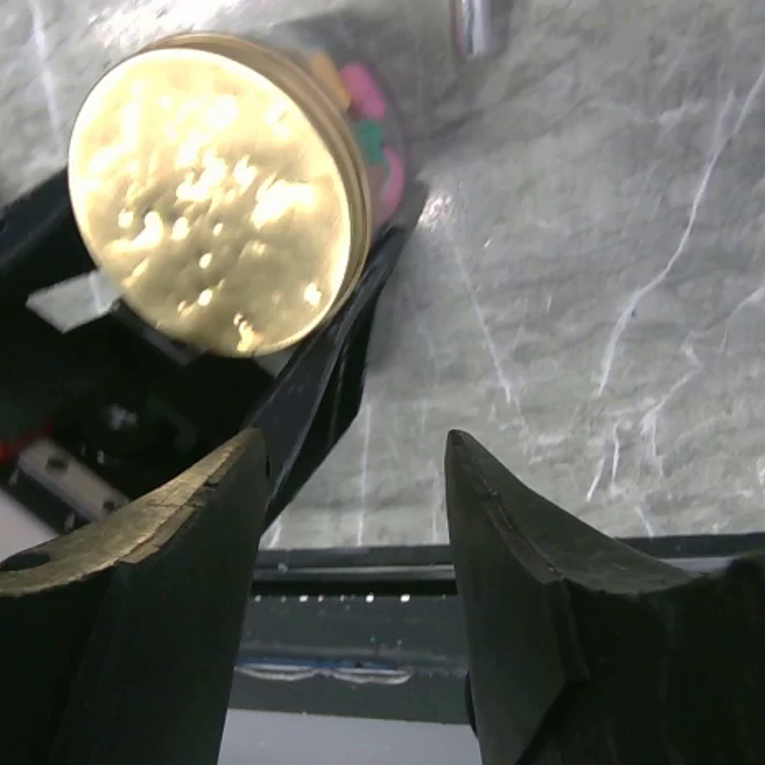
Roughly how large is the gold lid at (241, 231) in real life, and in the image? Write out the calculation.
Actual size ~ 8.1 cm
Edges: (94, 89), (326, 313)
Apparent size = sqrt((326 - 94)**2 + (313 - 89)**2) = 322 px
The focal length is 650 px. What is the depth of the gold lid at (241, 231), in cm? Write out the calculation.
Depth = focal length * actual size / apparent size = 650 * 8.1 / 322 = 16.4 cm
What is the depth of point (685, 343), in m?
0.228
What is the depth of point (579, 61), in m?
0.189
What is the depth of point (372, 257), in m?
0.206
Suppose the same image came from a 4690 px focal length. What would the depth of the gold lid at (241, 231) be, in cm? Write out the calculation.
Depth = focal length * actual size / apparent size = 4690 * 8.1 / 322 = 118.0 cm
